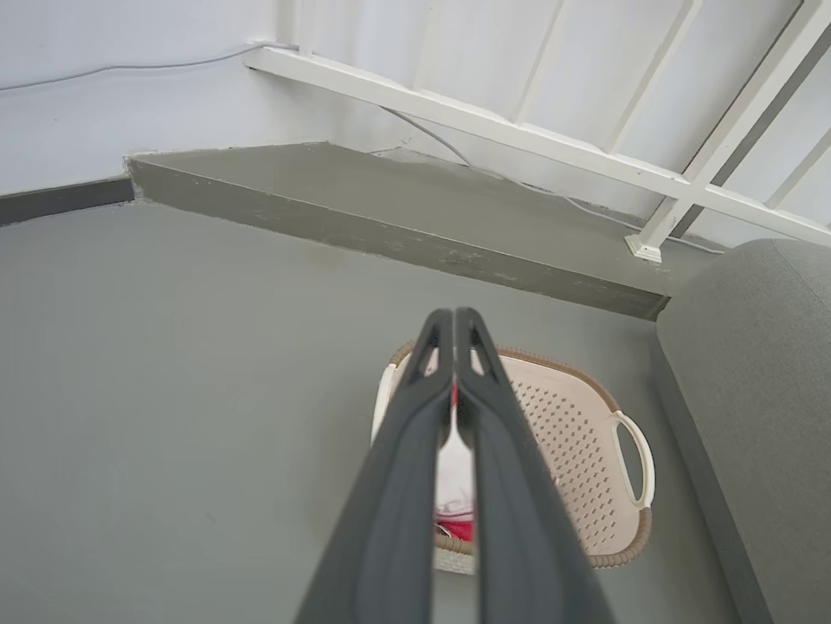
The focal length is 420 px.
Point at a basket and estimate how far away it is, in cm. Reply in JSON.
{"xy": [572, 412], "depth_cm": 53.9}
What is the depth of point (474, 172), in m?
1.006
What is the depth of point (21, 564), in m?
0.352
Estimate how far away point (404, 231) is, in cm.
75.9
